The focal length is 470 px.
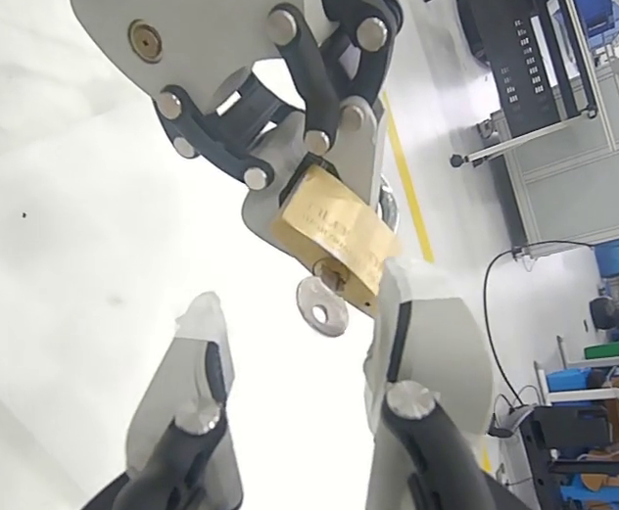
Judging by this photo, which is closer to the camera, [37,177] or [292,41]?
[292,41]

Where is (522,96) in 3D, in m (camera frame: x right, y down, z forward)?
(1.150, -0.842, 2.564)

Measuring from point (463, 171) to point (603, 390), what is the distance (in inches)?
60.03

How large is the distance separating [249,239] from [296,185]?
186 mm

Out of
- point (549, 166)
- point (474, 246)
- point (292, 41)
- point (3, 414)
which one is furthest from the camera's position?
point (549, 166)

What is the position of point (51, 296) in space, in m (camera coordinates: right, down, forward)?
(-0.132, 0.021, 0.236)

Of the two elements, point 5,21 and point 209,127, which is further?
point 5,21

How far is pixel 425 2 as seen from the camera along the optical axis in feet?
10.081

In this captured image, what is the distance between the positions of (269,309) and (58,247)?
155 millimetres

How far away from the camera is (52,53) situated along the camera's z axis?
27.1 cm

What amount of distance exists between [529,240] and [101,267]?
10.772 feet

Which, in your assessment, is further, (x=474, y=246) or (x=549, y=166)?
(x=549, y=166)

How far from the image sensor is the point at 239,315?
1.068 ft

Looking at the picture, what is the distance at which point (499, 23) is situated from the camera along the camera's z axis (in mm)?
2562

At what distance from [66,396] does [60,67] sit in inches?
7.42

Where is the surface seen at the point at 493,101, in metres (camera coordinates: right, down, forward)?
(1.446, -1.185, 3.731)

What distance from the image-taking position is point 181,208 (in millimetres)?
311

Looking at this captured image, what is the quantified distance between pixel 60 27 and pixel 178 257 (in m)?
0.153

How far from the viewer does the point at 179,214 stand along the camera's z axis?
309mm

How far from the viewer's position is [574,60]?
243.0cm

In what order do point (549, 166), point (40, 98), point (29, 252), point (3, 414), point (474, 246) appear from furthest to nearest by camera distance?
1. point (549, 166)
2. point (474, 246)
3. point (40, 98)
4. point (29, 252)
5. point (3, 414)

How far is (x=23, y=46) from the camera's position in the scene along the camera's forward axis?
25.9cm

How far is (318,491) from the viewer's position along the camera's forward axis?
0.339 metres
